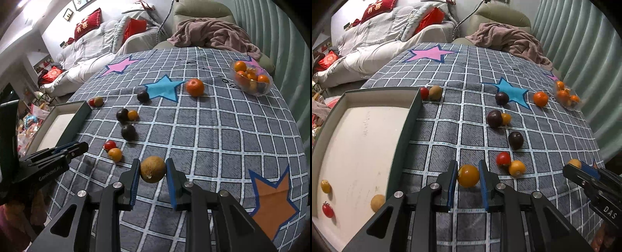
> Not the pixel distance, the real one: how far is the pale round fruit at <377, 202> from the brown fruit at <435, 92>?
[A] 7.4 in
[B] 15.5 in
[A] 7.4 in
> Not the pixel distance, the real one: how far is the small orange tomato at <468, 175> from the pink blanket at <509, 42>?
[A] 23.7 in
[B] 14.1 in
[C] 39.8 in
[C] 39.8 in
> Not the pixel distance, the real one: how far is the green box at <405, 133> from the mandarin at <541, 98>?
[A] 7.2 in
[B] 3.0 in
[C] 11.1 in
[D] 4.6 in
[C] 11.1 in
> Not the pixel distance, the real one: how far is pixel <452, 54> from pixel <495, 215>?
[A] 11.1 in
[B] 31.6 in
[C] 18.7 in
[D] 53.5 in
[C] 18.7 in
> Not the pixel distance, the real one: how far is pixel <476, 205> from pixel <403, 195>?
[A] 0.6 in
[B] 1.9 in
[C] 1.0 in
[D] 3.5 in
[D] 3.5 in
> Not the pixel distance, the real one: how far is pixel <522, 172> from pixel <372, 106>?
[A] 11.1 in
[B] 5.5 in
[C] 2.7 in
[D] 1.3 in
[A] 11.1 in
> The green box at <405, 133> or the brown fruit at <435, 92>: which one is nearer the camera?
[A] the brown fruit
[B] the green box
[B] the green box
